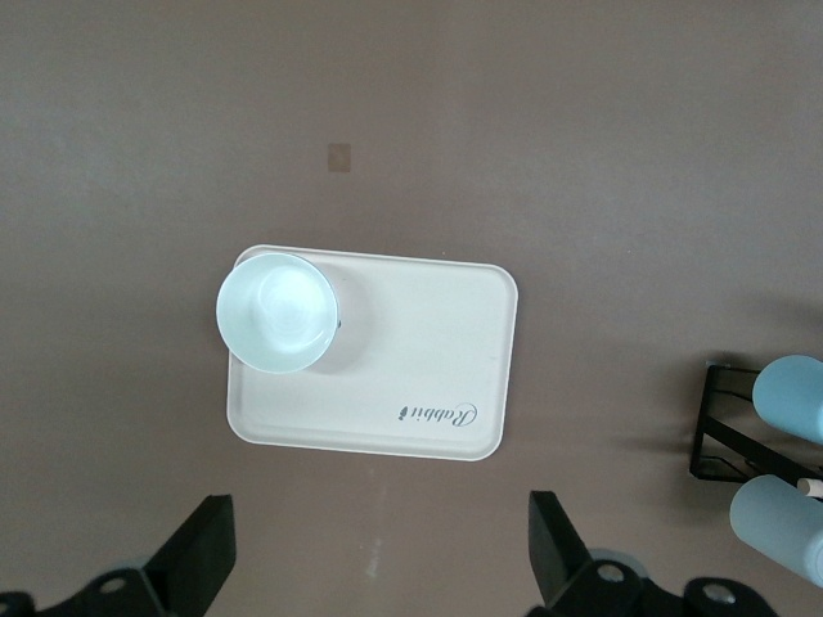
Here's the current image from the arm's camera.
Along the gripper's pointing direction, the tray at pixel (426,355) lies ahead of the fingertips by 38.8 centimeters.
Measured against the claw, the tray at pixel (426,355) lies right.
